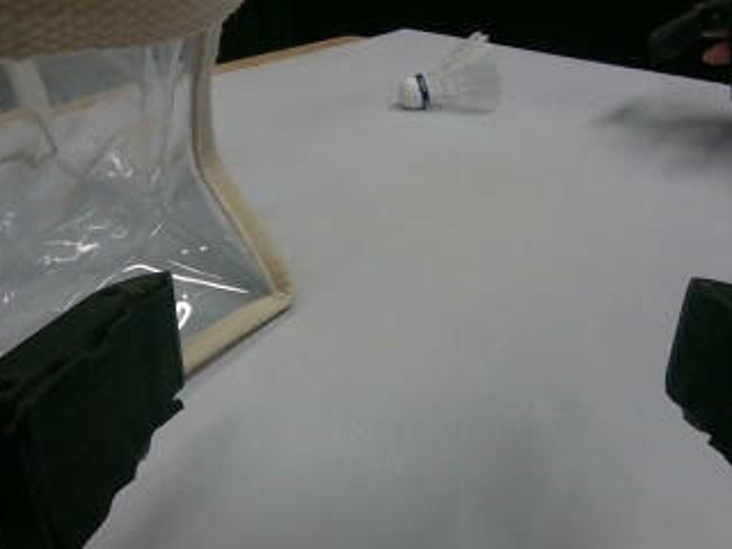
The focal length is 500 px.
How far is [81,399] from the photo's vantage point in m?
0.064

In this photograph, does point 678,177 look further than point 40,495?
Yes

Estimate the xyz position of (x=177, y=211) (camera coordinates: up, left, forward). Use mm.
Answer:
(34, 102, 272)

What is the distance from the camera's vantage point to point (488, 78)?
0.429 m

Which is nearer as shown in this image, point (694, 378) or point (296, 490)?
point (694, 378)

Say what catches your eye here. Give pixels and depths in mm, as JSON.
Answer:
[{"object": "shuttlecock", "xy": [449, 83], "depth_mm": 431}]

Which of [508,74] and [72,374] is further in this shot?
[508,74]

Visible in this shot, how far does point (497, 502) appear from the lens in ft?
0.471

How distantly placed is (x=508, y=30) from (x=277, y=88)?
16.51 inches

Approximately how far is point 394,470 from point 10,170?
30.1 centimetres

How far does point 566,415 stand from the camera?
16.9cm

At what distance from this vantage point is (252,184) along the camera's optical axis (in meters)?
0.303

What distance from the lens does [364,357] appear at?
188mm

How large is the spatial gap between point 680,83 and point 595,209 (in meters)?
0.362

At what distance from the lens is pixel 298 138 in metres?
0.363

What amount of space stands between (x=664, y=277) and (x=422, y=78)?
0.267 metres

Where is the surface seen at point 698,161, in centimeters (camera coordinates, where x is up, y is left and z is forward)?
(8.4, -24.6, 35.8)

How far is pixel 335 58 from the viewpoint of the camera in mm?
557
